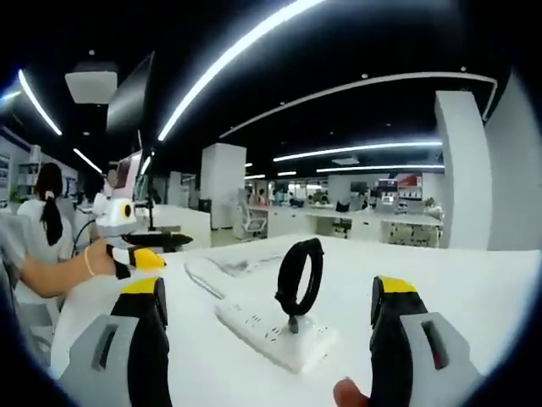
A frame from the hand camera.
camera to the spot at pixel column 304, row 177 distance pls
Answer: 5.09 m or so.
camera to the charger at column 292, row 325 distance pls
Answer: 0.16 m or so.
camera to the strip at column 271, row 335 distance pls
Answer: 0.21 m or so.
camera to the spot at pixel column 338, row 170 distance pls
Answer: 4.74 m or so.
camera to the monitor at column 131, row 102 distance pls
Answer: 0.55 m or so.
